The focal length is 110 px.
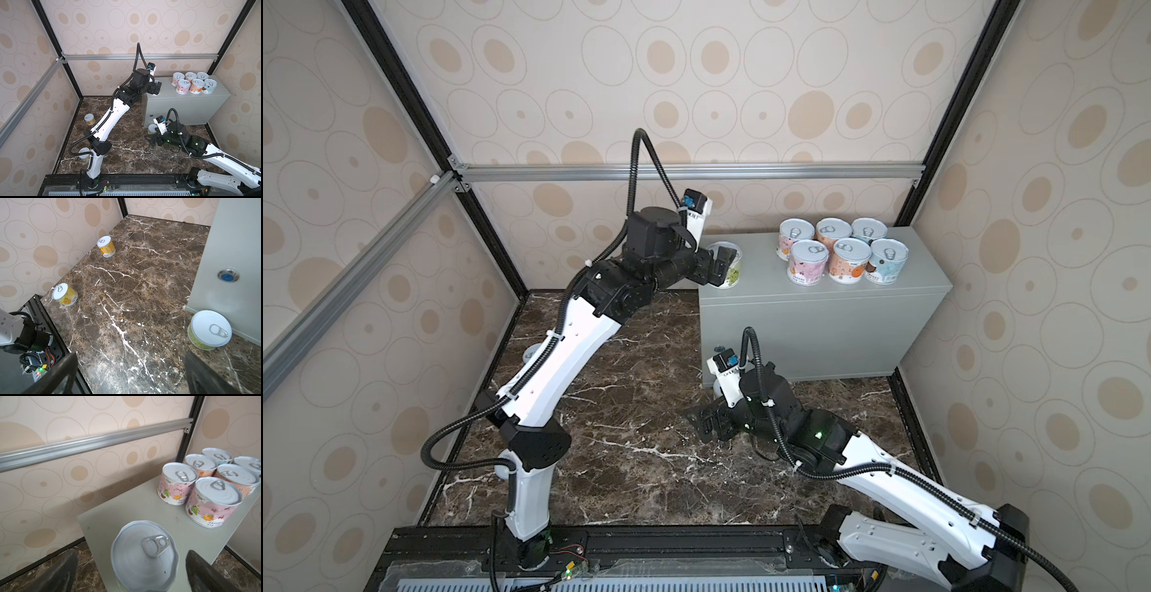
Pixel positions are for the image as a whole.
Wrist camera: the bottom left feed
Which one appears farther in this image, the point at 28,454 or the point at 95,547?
the point at 28,454

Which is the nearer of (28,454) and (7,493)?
(28,454)

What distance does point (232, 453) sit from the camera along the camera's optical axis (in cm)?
44.4

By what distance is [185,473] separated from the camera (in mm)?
237

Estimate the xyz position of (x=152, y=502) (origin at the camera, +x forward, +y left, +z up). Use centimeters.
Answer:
(25.7, -5.2, -1.9)

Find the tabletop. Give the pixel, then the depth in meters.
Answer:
(137, 506), 0.248 meters

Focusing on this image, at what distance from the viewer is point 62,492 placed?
0.405 metres

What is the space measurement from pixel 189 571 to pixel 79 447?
356 millimetres

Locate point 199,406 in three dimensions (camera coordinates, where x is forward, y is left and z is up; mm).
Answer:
(476, -303, 357)

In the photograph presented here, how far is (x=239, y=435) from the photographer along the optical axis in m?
0.410

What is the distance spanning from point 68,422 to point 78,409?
4.3 centimetres

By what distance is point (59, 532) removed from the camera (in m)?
0.502

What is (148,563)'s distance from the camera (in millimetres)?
115

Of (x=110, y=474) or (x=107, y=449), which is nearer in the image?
(x=107, y=449)

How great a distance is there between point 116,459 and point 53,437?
0.211 meters

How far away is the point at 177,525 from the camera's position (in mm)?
215

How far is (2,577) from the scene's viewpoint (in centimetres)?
46.0

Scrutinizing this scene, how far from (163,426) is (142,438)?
0.092 metres

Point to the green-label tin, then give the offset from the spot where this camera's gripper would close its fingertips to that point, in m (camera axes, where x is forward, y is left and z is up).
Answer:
[146, 567], offset (0.019, -0.016, -0.020)
